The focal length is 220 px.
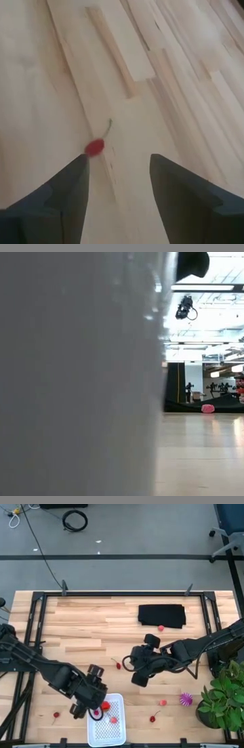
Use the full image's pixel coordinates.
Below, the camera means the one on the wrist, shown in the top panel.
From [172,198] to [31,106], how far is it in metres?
0.282

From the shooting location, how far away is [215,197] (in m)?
0.066

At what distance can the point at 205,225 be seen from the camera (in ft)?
0.206

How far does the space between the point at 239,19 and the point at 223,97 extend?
19.9cm

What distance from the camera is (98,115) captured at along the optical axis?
329 millimetres

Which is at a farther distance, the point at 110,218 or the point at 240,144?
the point at 240,144

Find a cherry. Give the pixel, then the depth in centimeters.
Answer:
(95,145), 30.5 centimeters

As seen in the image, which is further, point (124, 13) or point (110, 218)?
point (124, 13)

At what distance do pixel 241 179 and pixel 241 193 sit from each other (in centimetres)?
2.1

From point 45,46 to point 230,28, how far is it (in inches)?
14.21

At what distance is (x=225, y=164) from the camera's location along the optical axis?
1.119 feet

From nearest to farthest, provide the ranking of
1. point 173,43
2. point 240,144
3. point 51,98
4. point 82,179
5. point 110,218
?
point 82,179 → point 110,218 → point 51,98 → point 240,144 → point 173,43

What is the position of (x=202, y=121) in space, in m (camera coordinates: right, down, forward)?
(0.127, 0.000, 0.361)

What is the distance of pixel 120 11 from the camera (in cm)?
41.8

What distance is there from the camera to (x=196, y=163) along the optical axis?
0.332 m

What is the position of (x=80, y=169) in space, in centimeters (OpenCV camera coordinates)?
(-1.6, 1.9, 8.4)

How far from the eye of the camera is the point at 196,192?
0.226 ft

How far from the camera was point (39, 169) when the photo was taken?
28.4cm
